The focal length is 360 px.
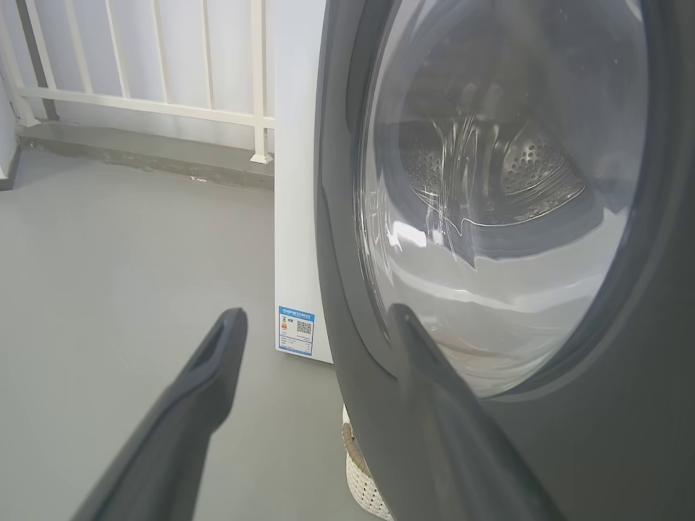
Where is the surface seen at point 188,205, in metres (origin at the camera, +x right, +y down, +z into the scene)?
(-0.515, -0.178, 1.131)

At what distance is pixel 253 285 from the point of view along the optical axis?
2.752ft

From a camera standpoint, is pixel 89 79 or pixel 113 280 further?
pixel 89 79

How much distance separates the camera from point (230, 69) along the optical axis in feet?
3.775

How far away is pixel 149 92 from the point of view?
1.241m

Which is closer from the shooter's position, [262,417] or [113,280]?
[262,417]

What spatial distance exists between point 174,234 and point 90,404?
0.544 meters

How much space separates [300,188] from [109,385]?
0.464m

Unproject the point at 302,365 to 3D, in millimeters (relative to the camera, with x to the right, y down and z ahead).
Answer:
(-85, 197, 670)

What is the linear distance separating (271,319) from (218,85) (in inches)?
35.11

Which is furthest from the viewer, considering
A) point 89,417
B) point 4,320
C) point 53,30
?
point 53,30

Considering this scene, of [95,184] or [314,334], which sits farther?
[95,184]

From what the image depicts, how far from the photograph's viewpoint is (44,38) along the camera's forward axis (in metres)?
1.181

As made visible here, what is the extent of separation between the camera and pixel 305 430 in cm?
56.8

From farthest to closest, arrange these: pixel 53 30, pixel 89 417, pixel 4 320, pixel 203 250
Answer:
pixel 53 30
pixel 203 250
pixel 4 320
pixel 89 417

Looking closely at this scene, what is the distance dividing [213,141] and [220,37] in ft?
1.270

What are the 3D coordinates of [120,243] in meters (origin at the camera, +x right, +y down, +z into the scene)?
(-0.605, -0.044, 0.918)

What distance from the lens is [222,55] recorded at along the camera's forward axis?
1.128 m

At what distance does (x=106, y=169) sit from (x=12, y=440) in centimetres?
113.6

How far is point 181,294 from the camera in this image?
783mm

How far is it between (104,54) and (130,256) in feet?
2.804

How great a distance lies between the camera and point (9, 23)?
113.3 centimetres

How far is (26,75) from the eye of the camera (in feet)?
4.048
